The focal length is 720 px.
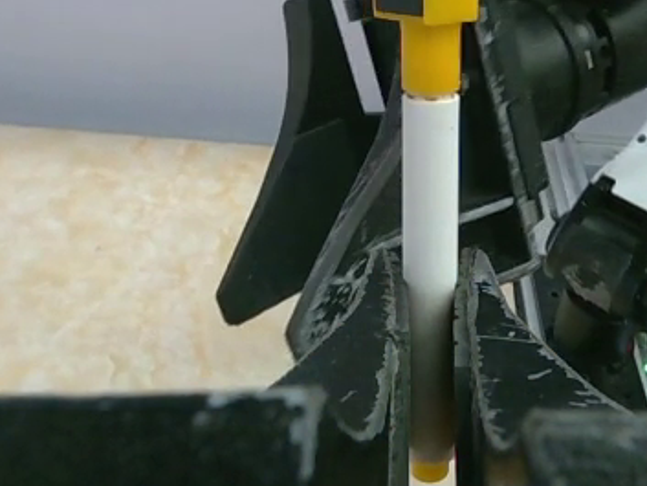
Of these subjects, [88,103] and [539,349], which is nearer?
[539,349]

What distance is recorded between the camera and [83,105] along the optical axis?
0.819m

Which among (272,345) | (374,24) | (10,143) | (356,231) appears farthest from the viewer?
(10,143)

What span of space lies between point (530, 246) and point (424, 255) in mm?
111

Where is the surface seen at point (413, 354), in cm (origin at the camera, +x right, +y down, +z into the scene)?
(1.2, 1.4, 9.4)

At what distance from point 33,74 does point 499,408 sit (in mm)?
819

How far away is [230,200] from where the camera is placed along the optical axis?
0.698m

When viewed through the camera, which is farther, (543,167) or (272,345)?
(272,345)

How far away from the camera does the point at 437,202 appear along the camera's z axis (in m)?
0.111

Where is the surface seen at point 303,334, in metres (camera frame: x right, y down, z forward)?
(-0.005, 0.025, 0.203)

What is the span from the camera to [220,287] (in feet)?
0.820

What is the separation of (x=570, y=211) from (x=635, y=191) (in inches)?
1.78

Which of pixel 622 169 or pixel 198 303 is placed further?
pixel 198 303

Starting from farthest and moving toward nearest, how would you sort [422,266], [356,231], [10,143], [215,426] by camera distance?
[10,143]
[356,231]
[422,266]
[215,426]

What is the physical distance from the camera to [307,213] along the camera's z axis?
0.855ft

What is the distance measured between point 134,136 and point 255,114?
0.418ft

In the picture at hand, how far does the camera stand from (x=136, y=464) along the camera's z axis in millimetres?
35

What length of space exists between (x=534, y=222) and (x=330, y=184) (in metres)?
0.080

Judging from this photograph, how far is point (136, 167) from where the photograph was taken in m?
0.732

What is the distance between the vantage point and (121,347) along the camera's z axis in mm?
570

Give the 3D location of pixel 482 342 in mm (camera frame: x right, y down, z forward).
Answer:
(22, 13, 96)

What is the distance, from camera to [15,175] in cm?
71.9

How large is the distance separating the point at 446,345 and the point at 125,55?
74.2cm
